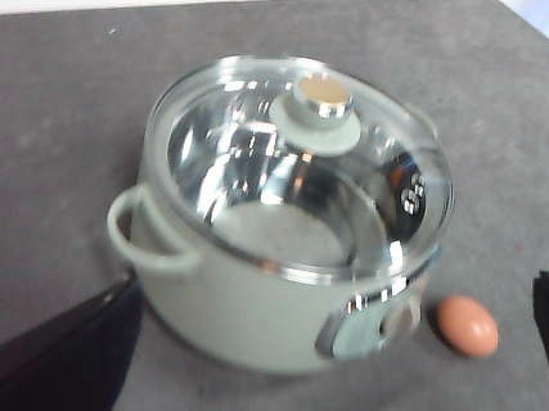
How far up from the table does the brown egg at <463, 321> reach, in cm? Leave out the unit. 3
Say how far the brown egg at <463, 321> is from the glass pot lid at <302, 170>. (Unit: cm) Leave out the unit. 20
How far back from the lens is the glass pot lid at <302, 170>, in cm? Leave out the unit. 57
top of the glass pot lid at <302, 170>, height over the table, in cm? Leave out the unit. 20
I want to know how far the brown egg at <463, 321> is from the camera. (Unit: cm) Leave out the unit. 51
